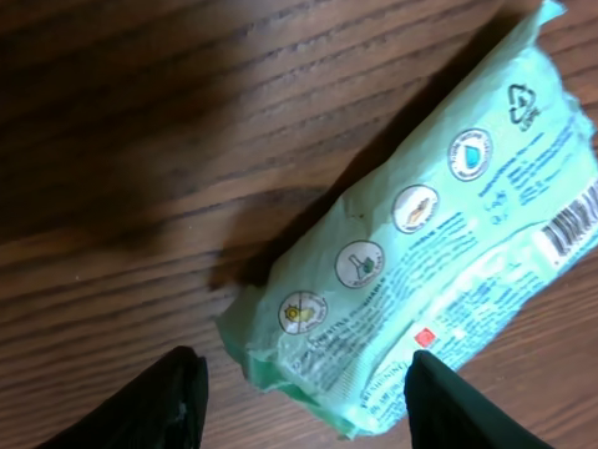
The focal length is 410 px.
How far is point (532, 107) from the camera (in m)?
0.103
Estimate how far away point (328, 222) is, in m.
0.110
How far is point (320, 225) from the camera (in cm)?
11.1
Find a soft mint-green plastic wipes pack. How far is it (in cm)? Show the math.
Position in the image: (440, 251)
Edge pixels: (288, 395), (583, 112)
Span in pixels = √((583 - 288)² + (395 - 112)²) = 409 px
Real span ≈ 11.4 cm
Depth = focal length × real span / span in pixels = 410 × 11.4 / 409 = 11.4 cm
